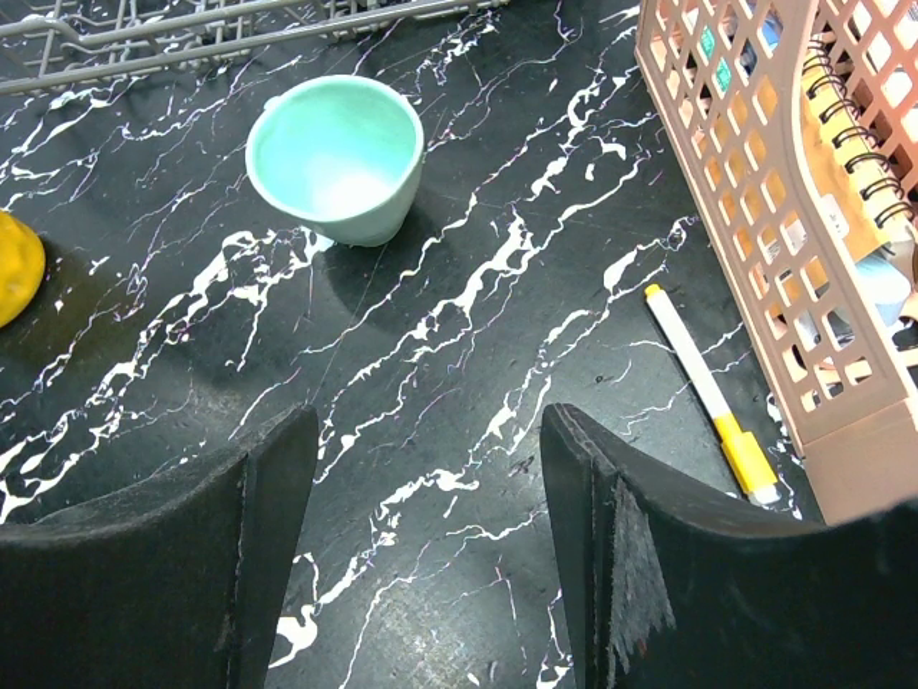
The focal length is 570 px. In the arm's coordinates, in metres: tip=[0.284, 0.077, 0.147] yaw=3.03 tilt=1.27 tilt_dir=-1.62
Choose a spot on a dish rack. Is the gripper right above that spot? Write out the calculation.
Dish rack: at (109, 35)
Where the gripper would land: (487, 488)
Error right in the image ≈ -0.195 m
Error up in the image ≈ 0.242 m
Image right, in the arm's axes = (cos(yaw), sin(yaw)) = (cos(3.03), sin(3.03)) = (-0.994, 0.111)
Image up, in the arm's axes = (-sin(yaw), cos(yaw)) = (-0.111, -0.994)
Move = error right * image right + error up * image up = -0.195 * (-0.994, 0.111) + 0.242 * (-0.111, -0.994) = (0.167, -0.262) m
New position = tip + move = (0.284, 0.077) + (0.167, -0.262) = (0.451, -0.185) m
Length of the move = sqrt(0.167^2 + (-0.262)^2) = 0.311 m
Lined up (within 0.02 m)? 0.311 >= 0.02, so no
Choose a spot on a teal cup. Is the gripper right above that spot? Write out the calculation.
Teal cup: at (336, 144)
Where the gripper would land: (487, 488)
Error right in the image ≈ -0.076 m
Error up in the image ≈ 0.189 m
Image right, in the arm's axes = (cos(yaw), sin(yaw)) = (cos(3.03), sin(3.03)) = (-0.994, 0.111)
Image up, in the arm's axes = (-sin(yaw), cos(yaw)) = (-0.111, -0.994)
Move = error right * image right + error up * image up = -0.076 * (-0.994, 0.111) + 0.189 * (-0.111, -0.994) = (0.055, -0.196) m
New position = tip + move = (0.284, 0.077) + (0.055, -0.196) = (0.339, -0.119) m
Length of the move = sqrt(0.055^2 + (-0.196)^2) = 0.204 m
Lined up (within 0.02 m)? 0.204 >= 0.02, so no
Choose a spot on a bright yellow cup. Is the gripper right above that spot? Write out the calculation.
Bright yellow cup: at (20, 244)
Where the gripper would land: (487, 488)
Error right in the image ≈ -0.284 m
Error up in the image ≈ 0.153 m
Image right, in the arm's axes = (cos(yaw), sin(yaw)) = (cos(3.03), sin(3.03)) = (-0.994, 0.111)
Image up, in the arm's axes = (-sin(yaw), cos(yaw)) = (-0.111, -0.994)
Move = error right * image right + error up * image up = -0.284 * (-0.994, 0.111) + 0.153 * (-0.111, -0.994) = (0.265, -0.184) m
New position = tip + move = (0.284, 0.077) + (0.265, -0.184) = (0.549, -0.107) m
Length of the move = sqrt(0.265^2 + (-0.184)^2) = 0.323 m
Lined up (within 0.02 m)? 0.323 >= 0.02, so no
